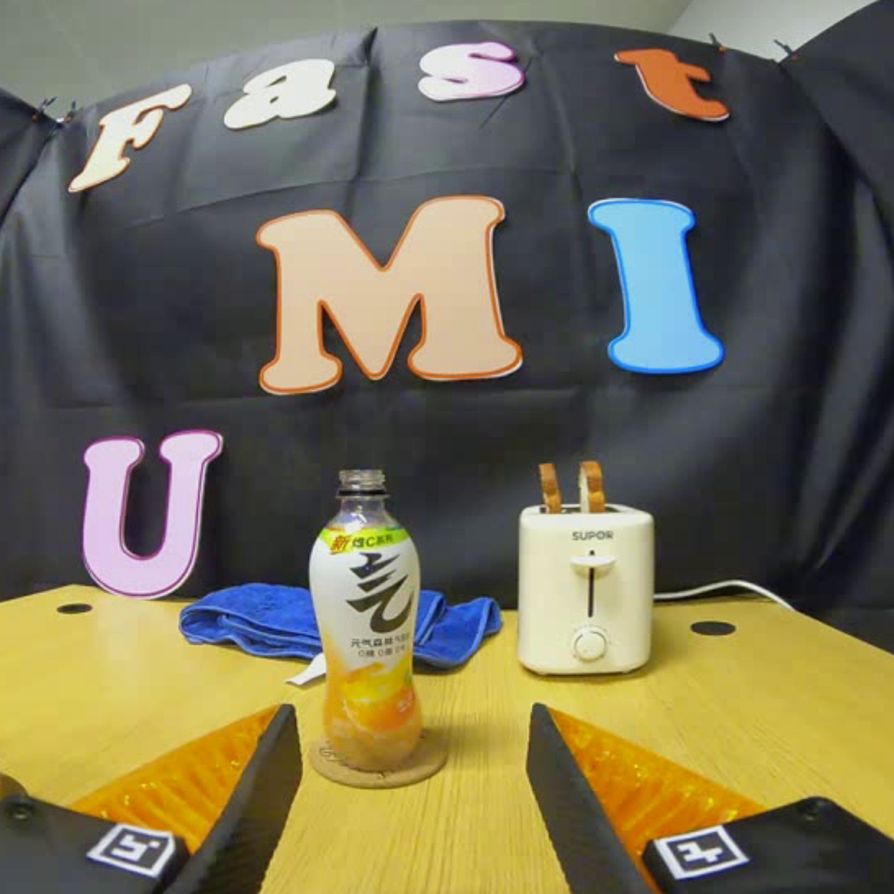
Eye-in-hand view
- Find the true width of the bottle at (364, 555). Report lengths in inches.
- 2.2 inches
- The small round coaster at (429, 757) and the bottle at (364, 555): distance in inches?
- 7.1 inches
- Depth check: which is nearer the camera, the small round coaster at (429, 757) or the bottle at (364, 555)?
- The bottle
